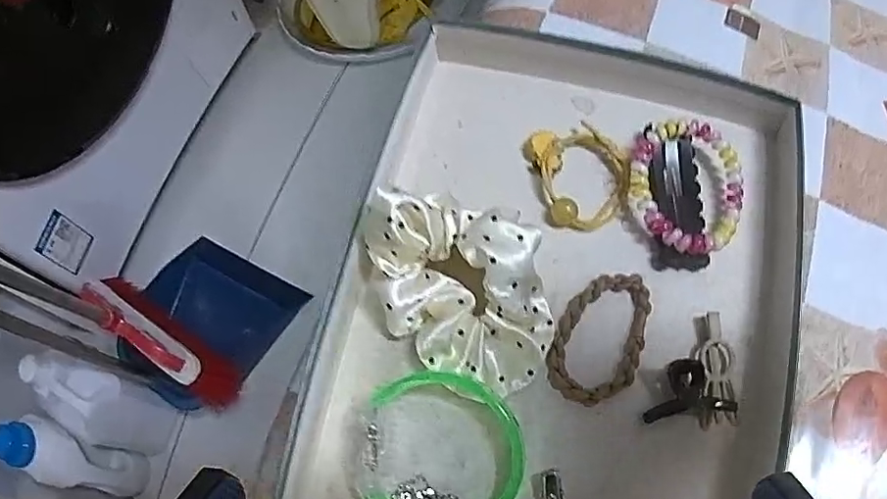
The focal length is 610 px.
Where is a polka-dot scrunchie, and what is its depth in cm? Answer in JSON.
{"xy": [455, 297], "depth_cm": 27.0}
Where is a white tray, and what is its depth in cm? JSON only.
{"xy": [779, 335], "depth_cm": 26.6}
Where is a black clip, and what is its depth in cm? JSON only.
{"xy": [685, 199], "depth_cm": 30.1}
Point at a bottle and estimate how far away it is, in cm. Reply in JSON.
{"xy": [66, 455], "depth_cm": 64.1}
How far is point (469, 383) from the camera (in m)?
0.251
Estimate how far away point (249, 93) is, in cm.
100.7
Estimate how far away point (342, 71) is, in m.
1.025
